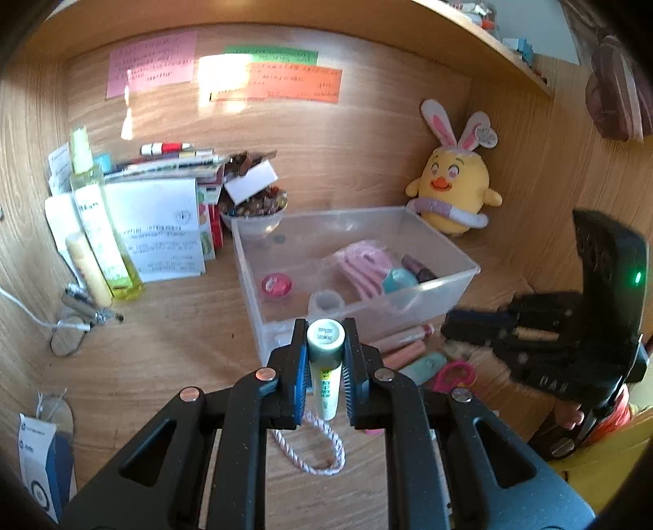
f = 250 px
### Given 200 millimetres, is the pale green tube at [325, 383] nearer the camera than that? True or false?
True

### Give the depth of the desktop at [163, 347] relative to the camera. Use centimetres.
It's 21.0 centimetres away.

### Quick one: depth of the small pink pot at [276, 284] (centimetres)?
About 28.4 centimetres from the camera.

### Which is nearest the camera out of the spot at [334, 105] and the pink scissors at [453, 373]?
The pink scissors at [453, 373] is in front.

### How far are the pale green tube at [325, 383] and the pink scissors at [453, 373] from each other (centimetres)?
About 17.3 centimetres.

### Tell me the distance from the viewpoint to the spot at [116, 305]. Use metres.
Roughly 0.232 metres.

